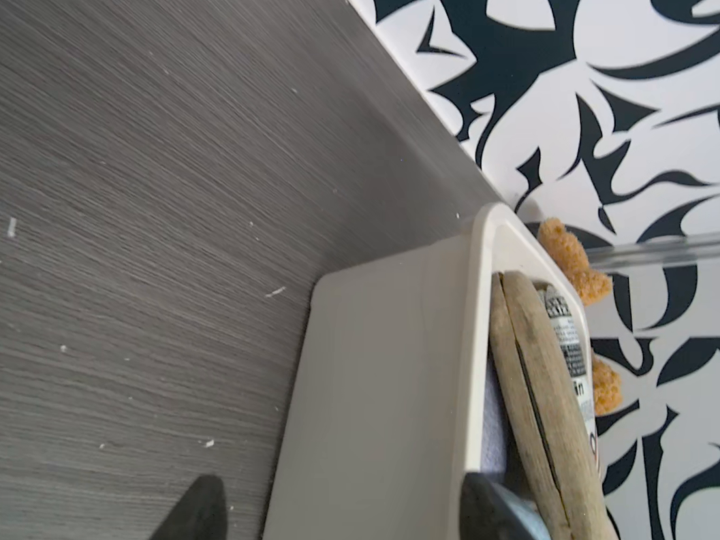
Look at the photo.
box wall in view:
1.
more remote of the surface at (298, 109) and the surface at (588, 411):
The surface at (298, 109).
